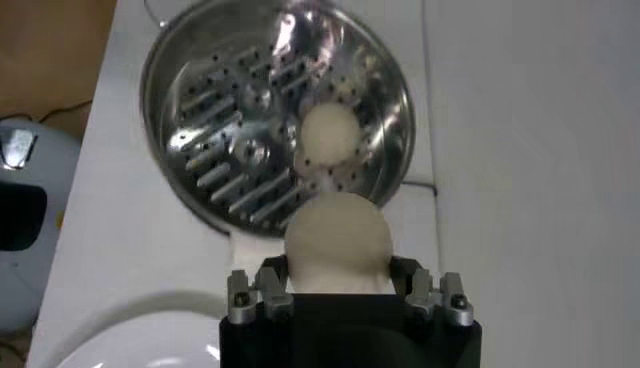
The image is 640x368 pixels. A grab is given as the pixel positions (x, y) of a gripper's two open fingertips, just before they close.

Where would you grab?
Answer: [[299, 114], [358, 156]]

